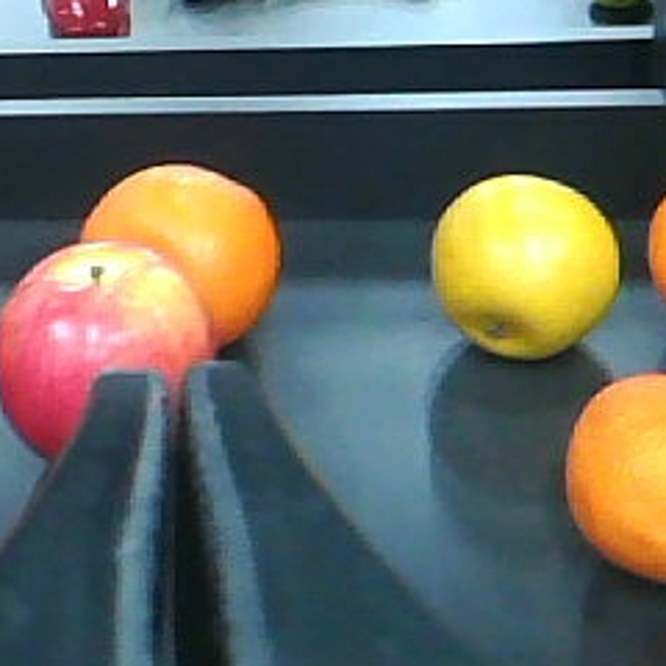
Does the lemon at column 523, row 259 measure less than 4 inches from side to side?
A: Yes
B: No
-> A: Yes
